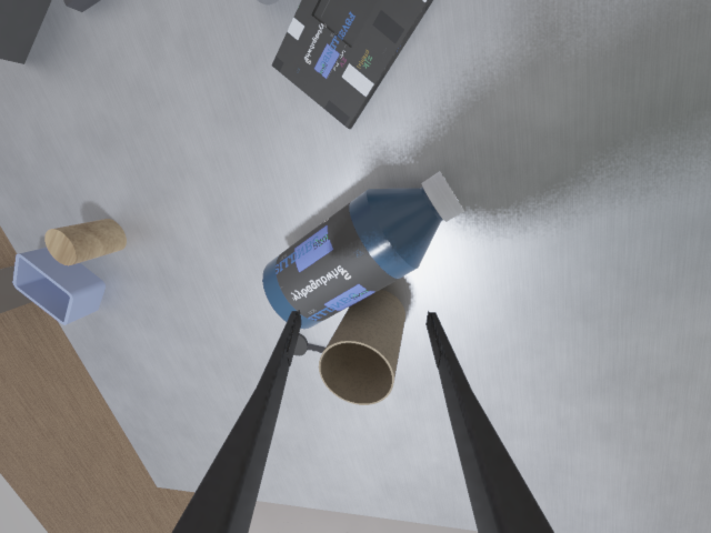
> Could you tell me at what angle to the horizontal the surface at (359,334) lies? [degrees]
90°
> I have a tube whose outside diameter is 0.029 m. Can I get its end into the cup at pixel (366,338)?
Yes
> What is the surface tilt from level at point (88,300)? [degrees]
90°
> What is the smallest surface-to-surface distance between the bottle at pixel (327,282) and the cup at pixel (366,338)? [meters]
0.004 m
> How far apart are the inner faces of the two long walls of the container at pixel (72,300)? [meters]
0.047 m
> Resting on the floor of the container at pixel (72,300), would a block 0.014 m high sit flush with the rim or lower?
Yes
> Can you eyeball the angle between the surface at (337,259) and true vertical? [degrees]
77°
